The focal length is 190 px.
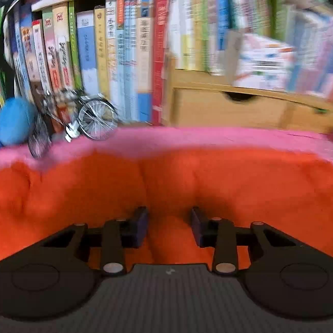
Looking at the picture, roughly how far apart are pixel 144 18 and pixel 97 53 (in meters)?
0.089

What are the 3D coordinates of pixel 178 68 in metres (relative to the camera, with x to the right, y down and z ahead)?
(0.019, -0.153, 0.274)

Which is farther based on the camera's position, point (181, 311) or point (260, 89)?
point (260, 89)

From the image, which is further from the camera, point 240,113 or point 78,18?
point 240,113

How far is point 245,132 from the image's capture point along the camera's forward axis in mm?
304

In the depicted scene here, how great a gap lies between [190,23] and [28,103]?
0.283 m

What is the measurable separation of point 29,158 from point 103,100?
149mm

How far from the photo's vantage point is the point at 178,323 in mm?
36

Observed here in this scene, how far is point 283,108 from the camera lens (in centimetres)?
31.8

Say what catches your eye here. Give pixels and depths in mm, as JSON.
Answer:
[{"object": "small model bicycle", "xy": [78, 120], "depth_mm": 277}, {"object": "blue ball", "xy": [15, 120], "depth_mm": 205}]

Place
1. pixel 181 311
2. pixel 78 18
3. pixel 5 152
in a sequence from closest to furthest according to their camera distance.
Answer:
1. pixel 181 311
2. pixel 78 18
3. pixel 5 152

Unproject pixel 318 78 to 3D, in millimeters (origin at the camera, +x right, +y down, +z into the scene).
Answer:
(353, -205, 304)

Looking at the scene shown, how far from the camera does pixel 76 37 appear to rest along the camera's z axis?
212 mm

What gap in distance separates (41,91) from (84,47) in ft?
0.314

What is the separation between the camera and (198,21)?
249 mm

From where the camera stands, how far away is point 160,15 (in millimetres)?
197

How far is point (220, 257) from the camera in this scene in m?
0.065

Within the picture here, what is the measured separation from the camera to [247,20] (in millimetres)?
249
